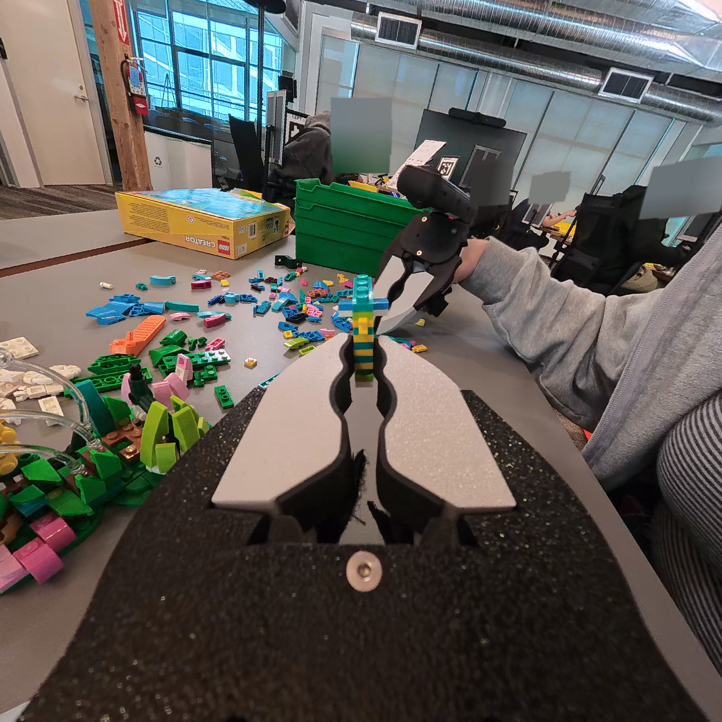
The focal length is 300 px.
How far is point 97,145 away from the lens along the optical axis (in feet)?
12.444

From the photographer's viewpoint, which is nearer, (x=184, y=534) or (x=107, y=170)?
(x=184, y=534)

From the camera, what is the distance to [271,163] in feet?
5.748

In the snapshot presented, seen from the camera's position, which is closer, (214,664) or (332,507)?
(214,664)

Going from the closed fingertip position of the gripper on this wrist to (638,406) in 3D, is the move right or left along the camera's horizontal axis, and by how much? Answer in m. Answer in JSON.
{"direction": "right", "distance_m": 0.233}

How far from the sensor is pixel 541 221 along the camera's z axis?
370.0 cm

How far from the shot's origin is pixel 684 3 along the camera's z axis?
303.5 cm

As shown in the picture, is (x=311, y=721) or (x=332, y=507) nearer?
(x=311, y=721)

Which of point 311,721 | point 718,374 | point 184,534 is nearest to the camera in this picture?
point 311,721

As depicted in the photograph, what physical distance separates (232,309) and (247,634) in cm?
35.4

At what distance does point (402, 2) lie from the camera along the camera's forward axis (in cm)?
385.6

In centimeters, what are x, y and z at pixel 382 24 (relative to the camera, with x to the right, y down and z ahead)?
(34.3, -534.0, 480.9)

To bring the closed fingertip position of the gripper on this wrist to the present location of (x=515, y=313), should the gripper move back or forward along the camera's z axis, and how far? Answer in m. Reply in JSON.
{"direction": "forward", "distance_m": 0.234}

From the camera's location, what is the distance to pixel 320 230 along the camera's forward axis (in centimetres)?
52.4

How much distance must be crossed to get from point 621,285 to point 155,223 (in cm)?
279.0

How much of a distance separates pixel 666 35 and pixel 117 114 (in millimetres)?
6049

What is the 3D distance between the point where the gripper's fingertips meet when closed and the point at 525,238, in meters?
4.968

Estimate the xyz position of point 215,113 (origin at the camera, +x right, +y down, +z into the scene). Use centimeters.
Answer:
(-229.2, -391.1, 477.8)

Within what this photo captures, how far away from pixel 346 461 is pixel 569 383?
15.15 inches

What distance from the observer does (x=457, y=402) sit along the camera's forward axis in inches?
3.57

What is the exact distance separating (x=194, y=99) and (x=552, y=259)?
18.675 feet

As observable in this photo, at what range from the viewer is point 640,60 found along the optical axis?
3906 millimetres

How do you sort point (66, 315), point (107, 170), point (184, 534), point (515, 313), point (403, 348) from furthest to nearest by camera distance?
point (107, 170), point (515, 313), point (66, 315), point (403, 348), point (184, 534)

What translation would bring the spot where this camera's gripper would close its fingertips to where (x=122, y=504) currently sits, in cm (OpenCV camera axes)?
(-11.9, 8.0, 0.7)

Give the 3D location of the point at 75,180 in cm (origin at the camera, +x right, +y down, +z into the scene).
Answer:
(-343.2, -217.2, 364.1)

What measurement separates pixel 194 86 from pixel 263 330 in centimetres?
650.9

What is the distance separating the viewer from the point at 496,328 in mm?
404
